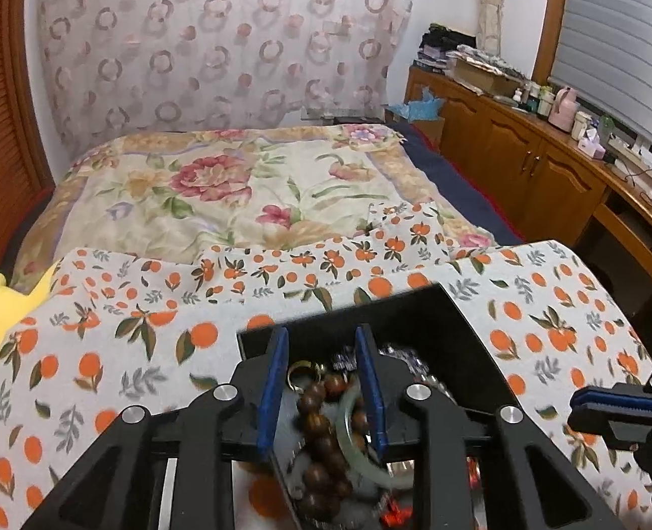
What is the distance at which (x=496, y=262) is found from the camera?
300 millimetres

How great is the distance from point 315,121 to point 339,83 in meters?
0.31

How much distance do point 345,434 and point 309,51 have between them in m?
1.97

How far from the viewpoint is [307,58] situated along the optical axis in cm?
157.7

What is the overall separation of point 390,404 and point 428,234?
58.9 centimetres

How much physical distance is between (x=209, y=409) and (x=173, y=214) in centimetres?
78.0

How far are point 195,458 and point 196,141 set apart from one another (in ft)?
3.98

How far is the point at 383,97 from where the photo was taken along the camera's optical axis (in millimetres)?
1876

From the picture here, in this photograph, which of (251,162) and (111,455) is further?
(251,162)

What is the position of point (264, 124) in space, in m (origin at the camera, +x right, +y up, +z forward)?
(-0.396, 0.897, 1.810)

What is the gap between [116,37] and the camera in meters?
1.06

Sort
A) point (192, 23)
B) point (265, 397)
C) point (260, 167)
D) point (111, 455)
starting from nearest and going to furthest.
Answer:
point (111, 455), point (265, 397), point (260, 167), point (192, 23)

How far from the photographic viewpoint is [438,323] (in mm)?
193

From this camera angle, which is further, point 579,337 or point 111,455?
point 579,337

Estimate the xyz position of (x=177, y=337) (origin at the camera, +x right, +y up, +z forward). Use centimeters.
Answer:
(-10.8, -5.3, 20.4)

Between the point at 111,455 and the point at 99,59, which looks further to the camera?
the point at 99,59

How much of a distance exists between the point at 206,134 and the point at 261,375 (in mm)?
1233

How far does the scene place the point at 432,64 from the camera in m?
1.66

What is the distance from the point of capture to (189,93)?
58.89 inches

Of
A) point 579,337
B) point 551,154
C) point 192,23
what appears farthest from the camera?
point 192,23

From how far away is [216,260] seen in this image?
1.926 feet

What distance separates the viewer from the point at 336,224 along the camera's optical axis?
76.3 cm

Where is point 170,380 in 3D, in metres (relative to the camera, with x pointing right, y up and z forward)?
(-0.104, -0.078, 0.180)
